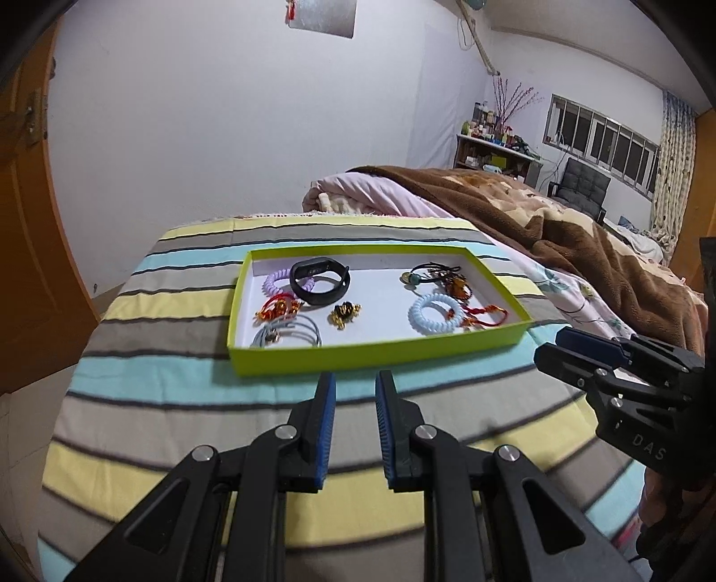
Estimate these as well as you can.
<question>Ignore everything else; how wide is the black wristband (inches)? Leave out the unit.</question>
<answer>2.4</answer>
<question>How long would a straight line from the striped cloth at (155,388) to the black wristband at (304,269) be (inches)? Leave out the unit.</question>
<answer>7.4</answer>
